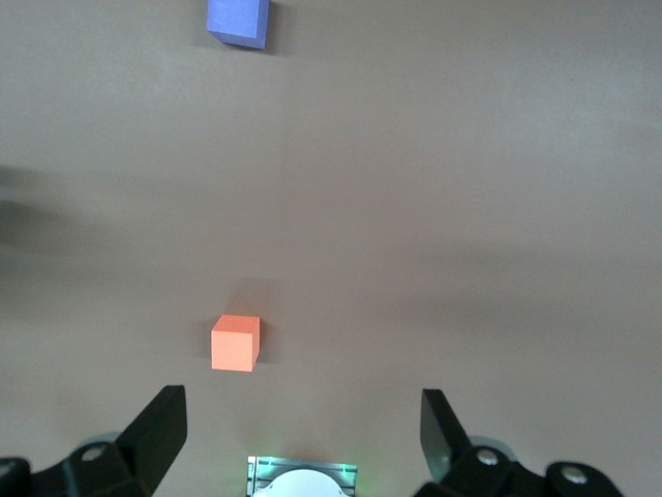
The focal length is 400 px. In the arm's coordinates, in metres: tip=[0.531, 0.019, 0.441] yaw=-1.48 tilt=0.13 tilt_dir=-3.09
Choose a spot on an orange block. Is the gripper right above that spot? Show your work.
Orange block: pixel (235, 333)
Going straight down, the gripper lands at: (324, 217)
Gap right in the image ≈ -0.133 m
Gap up in the image ≈ -0.162 m
Image right, in the arm's axes = (cos(yaw), sin(yaw)) = (cos(-1.48), sin(-1.48)) = (0.091, -0.996)
Image up, in the arm's axes = (-sin(yaw), cos(yaw)) = (0.996, 0.091)
Move = gap right × image right + gap up × image up = -0.133 × (0.091, -0.996) + (-0.162) × (0.996, 0.091) = (-0.173, 0.118) m
New position = tip + move = (0.531, 0.019) + (-0.173, 0.118) = (0.358, 0.137) m
Length of the move = √((-0.173)² + 0.118²) = 0.209 m
Lined up (within 0.02 m)? 0.209 ≥ 0.02, so no
